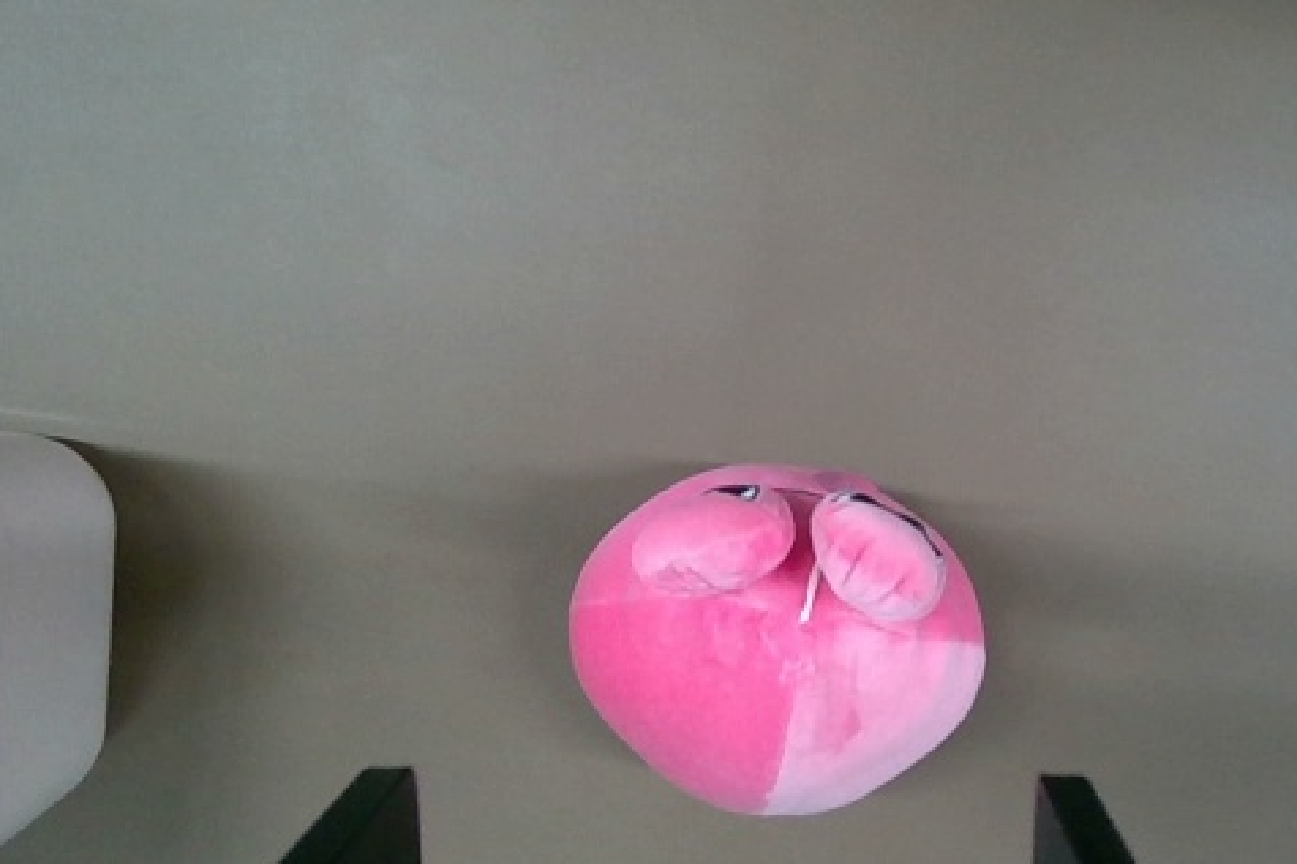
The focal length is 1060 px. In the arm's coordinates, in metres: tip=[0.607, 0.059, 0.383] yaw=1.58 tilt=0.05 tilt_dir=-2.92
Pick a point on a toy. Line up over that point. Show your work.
Toy: pixel (775, 625)
Going straight down, the gripper lands at: (778, 545)
Offset right in the image ≈ -0.002 m
Offset up in the image ≈ -0.037 m
Image right, in the arm's axes = (cos(yaw), sin(yaw)) = (cos(1.58), sin(1.58)) = (-0.009, 1.000)
Image up, in the arm's axes = (-sin(yaw), cos(yaw)) = (-1.000, -0.009)
Move = offset right × image right + offset up × image up = -0.002 × (-0.009, 1.000) + (-0.037) × (-1.000, -0.009) = (0.037, -0.002) m
Goal = tip + move = (0.607, 0.059) + (0.037, -0.002) = (0.644, 0.057) m
Length of the move = √(0.037² + (-0.002)²) = 0.037 m
Already lined up (within 0.02 m)? 0.037 ≥ 0.02, so no
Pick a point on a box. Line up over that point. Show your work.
Box: pixel (23, 521)
Going straight down, the gripper lands at: (778, 545)
Offset right in the image ≈ -0.331 m
Offset up in the image ≈ -0.003 m
Image right, in the arm's axes = (cos(yaw), sin(yaw)) = (cos(1.58), sin(1.58)) = (-0.009, 1.000)
Image up, in the arm's axes = (-sin(yaw), cos(yaw)) = (-1.000, -0.009)
Move = offset right × image right + offset up × image up = -0.331 × (-0.009, 1.000) + (-0.003) × (-1.000, -0.009) = (0.006, -0.331) m
Goal = tip + move = (0.607, 0.059) + (0.006, -0.331) = (0.613, -0.272) m
Length of the move = √(0.006² + (-0.331)²) = 0.331 m
Already lined up (within 0.02 m)? 0.331 ≥ 0.02, so no
